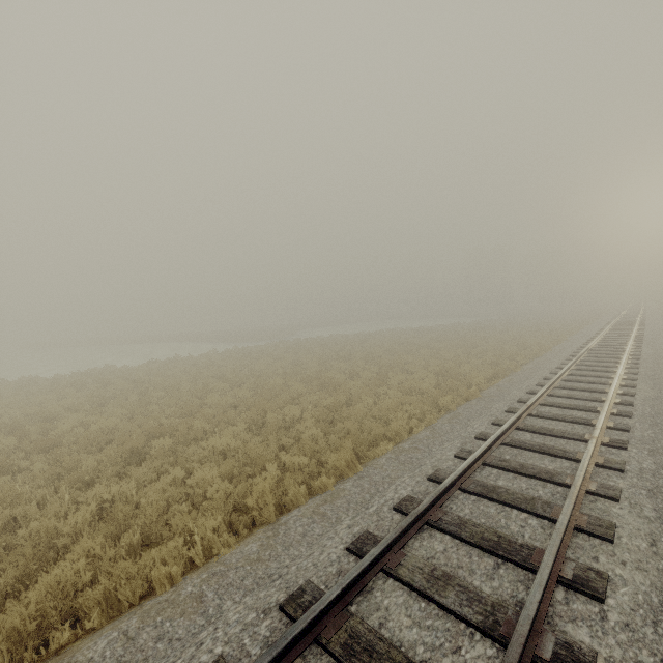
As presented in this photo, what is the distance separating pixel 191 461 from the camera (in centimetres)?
808

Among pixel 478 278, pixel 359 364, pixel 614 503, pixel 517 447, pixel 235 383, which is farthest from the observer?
pixel 478 278

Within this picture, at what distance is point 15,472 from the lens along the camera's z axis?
8.38m

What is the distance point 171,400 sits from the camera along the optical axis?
12977 mm

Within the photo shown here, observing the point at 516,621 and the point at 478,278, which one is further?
the point at 478,278

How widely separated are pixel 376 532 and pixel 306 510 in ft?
4.48

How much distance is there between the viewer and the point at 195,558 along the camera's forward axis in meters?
4.75

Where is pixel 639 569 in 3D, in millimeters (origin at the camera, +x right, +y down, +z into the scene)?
(3483, 2687, 3746)

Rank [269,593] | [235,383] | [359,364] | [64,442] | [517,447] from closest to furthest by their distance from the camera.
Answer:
1. [269,593]
2. [517,447]
3. [64,442]
4. [235,383]
5. [359,364]

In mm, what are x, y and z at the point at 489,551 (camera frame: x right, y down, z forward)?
(1938, 2700, 4066)

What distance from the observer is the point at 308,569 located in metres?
4.02

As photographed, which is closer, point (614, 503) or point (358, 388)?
point (614, 503)

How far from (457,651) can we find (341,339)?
96.9 ft

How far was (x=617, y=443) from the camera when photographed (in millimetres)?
6602

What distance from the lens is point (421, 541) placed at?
14.3ft

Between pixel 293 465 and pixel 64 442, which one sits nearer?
pixel 293 465

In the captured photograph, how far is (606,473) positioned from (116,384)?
19.0 m

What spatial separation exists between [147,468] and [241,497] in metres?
3.19

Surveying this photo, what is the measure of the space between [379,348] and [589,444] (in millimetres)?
18038

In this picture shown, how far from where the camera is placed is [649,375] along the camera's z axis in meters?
11.8

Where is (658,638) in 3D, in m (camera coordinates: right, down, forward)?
(2.99, 2.81, 3.04)
